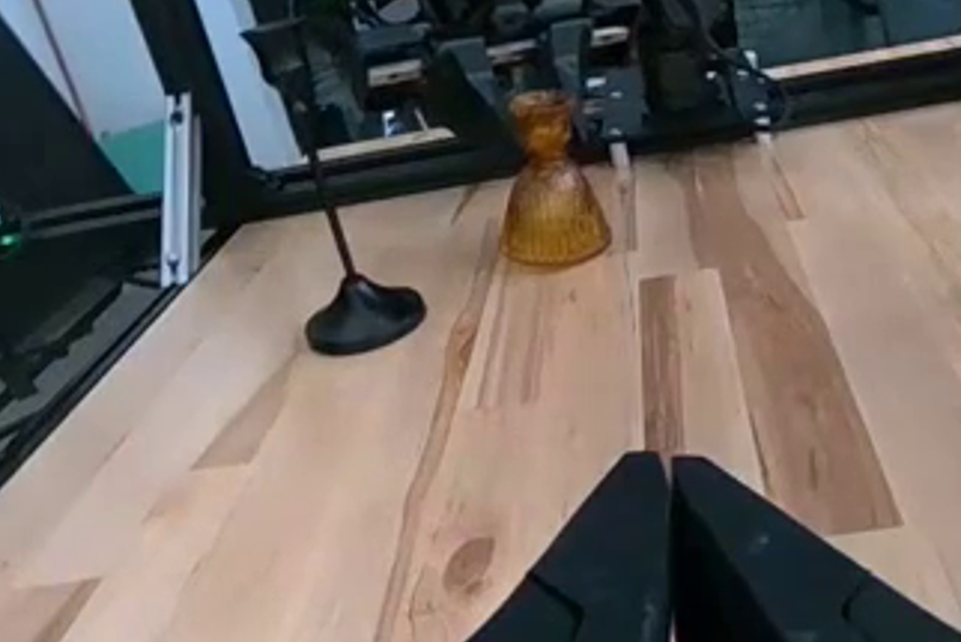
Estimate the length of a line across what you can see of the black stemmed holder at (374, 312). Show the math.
Actual size ≈ 17.9 cm
Opposite edges: (267, 27), (374, 347)
Size in the image = √((374 − 267)² + (347 − 27)²) = 337 px
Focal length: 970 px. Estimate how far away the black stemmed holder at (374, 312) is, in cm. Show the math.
Distance = focal length × actual size / size in the image = 970 × 17.9 / 337 = 51.5 cm
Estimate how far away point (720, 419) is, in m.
0.413
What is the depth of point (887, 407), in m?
0.399
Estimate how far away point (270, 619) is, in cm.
35.4
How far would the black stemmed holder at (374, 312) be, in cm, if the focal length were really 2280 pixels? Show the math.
Distance = focal length × actual size / size in the image = 2280 × 17.9 / 337 = 121.1 cm
